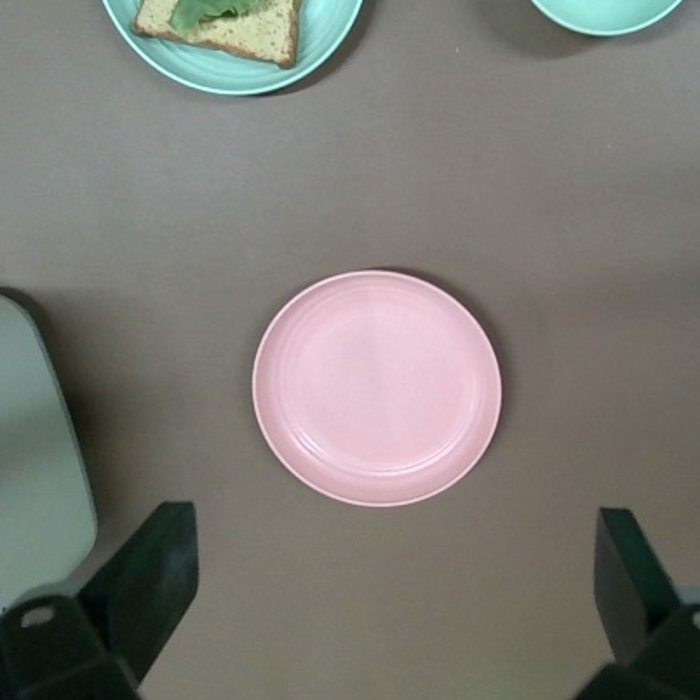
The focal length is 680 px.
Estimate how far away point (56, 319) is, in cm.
55.0
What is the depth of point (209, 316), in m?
0.549
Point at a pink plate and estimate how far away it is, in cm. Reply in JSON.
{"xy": [375, 387], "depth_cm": 55.4}
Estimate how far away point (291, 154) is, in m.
0.523
